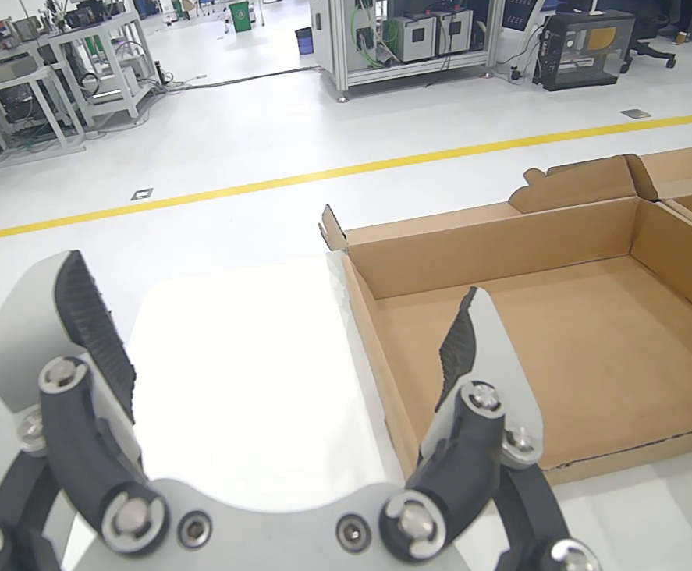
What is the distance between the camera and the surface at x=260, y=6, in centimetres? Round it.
roughly 551 cm

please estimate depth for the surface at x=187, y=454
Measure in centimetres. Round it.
roughly 30 cm

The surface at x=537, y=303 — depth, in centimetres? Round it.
roughly 41 cm

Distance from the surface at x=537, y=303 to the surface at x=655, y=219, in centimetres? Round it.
roughly 15 cm

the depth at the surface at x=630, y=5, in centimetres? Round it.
roughly 285 cm

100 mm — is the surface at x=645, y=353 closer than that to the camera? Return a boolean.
false

